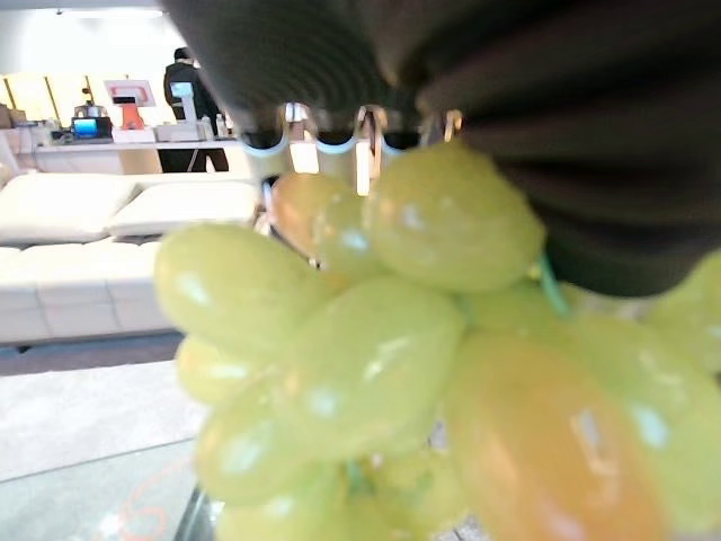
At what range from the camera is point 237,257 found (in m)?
0.069

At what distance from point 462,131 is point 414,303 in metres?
0.034

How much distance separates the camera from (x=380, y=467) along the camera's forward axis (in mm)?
99

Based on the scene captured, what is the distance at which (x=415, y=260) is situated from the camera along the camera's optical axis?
0.064 metres

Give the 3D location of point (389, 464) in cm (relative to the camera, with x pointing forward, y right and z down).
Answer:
(9.9, 0.6, 4.9)

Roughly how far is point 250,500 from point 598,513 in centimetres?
6.1

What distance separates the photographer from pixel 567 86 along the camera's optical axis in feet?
0.162

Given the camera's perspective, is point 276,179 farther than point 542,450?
Yes

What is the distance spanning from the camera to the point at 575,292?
0.068 m

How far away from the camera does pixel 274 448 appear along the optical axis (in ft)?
0.228

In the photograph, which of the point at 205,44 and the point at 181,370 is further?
the point at 181,370

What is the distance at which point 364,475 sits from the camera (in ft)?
0.323

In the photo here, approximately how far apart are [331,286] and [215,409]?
0.038 m

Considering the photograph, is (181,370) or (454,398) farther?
(181,370)

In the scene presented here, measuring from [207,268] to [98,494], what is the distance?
745mm

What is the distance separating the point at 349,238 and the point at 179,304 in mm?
37

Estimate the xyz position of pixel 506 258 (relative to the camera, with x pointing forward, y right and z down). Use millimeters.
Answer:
(64, 25, -6)

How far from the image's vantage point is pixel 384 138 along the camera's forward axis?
9.8 centimetres

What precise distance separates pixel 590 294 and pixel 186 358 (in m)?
0.091

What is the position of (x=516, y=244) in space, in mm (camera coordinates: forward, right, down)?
(63, 27, -9)

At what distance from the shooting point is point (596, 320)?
0.068 metres
